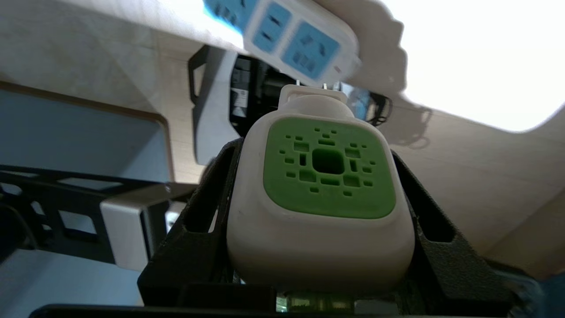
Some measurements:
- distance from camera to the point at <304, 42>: 8.2 inches
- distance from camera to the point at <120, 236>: 14.6 inches
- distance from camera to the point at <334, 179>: 3.3 inches
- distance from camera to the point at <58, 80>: 47.3 inches
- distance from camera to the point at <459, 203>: 52.1 inches
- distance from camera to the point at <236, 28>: 8.2 inches
